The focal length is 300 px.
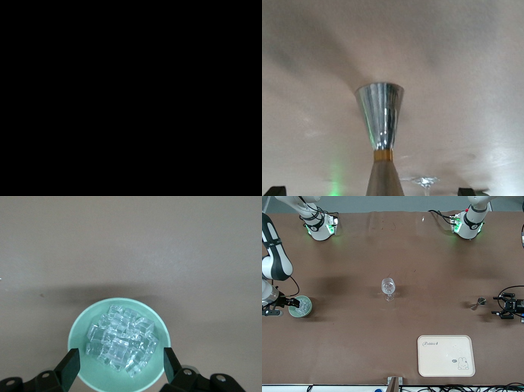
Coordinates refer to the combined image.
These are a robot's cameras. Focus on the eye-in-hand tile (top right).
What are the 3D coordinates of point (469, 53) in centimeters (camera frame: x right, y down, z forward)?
(5.1, -2.9, 19.4)

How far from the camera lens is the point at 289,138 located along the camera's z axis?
334 mm

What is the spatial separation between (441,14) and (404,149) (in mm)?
284

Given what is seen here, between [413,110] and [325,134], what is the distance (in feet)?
0.354

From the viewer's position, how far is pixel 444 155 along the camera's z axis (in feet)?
1.548

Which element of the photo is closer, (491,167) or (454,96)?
(454,96)

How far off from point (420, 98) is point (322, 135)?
0.134 metres

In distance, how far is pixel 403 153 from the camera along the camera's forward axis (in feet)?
1.440

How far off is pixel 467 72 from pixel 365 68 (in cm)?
7.6

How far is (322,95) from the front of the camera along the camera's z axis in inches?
9.24

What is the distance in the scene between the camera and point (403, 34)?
17.0 cm

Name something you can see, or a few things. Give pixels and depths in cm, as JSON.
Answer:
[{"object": "jigger", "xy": [382, 167], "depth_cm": 21.4}]

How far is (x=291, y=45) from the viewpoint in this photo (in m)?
0.171

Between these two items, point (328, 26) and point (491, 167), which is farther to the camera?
point (491, 167)

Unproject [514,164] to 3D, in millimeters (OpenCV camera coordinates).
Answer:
(250, 137, 607)

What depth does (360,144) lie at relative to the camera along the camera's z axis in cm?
37.6

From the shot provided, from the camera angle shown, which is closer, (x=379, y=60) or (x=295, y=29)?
(x=295, y=29)

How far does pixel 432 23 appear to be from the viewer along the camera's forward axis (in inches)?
6.39
